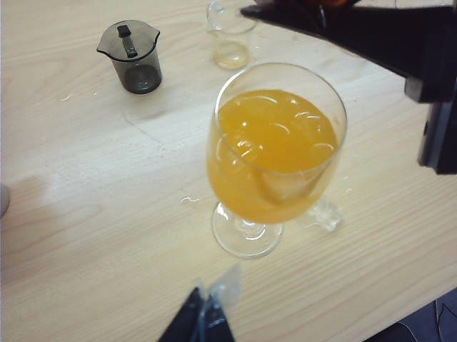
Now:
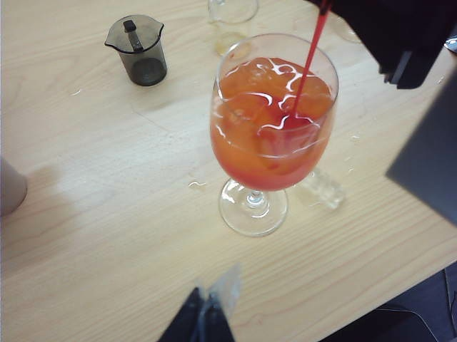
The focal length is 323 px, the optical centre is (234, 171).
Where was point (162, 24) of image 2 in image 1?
[158, 31]
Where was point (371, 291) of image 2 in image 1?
[366, 319]
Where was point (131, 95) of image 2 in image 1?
[124, 103]
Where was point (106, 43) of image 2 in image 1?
[98, 48]
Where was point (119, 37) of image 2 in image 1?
[113, 42]
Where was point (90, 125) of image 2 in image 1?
[79, 133]
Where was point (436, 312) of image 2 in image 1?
[423, 323]
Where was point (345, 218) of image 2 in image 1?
[341, 241]
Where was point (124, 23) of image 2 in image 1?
[118, 28]
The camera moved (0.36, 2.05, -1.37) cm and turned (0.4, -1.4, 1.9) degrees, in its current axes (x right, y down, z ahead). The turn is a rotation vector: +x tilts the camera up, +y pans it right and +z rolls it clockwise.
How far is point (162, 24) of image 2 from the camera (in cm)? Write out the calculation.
In image 1: (158, 31)
Lens distortion: small
With the camera's turn undone = (158, 31) rotated by (-0.4, 1.4, -1.9) degrees = (162, 37)
Parallax in y = 37 - 24 = 13 px
Pixels from centre = 37 - 171 = -134 px
Depth = (focal length × move down - pixels from centre × move ahead) / parallax = (323 × 2.05 - (-134) × (-1.37)) / 13 = (662.15 - 183.58) / 13 = 478.57 / 13 = 36.8 cm
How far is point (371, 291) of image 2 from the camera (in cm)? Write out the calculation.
In image 1: (366, 319)
Lens distortion: small
With the camera's turn undone = (366, 319) rotated by (-0.4, 1.4, -1.9) degrees = (381, 319)
Parallax in y = 319 - 291 = 28 px
Pixels from centre = 319 - 171 = 148 px
Depth = (focal length × move down - pixels from centre × move ahead) / parallax = (323 × 2.05 - 148 × (-1.37)) / 28 = (662.15 - (-202.76)) / 28 = 864.91 / 28 = 30.9 cm
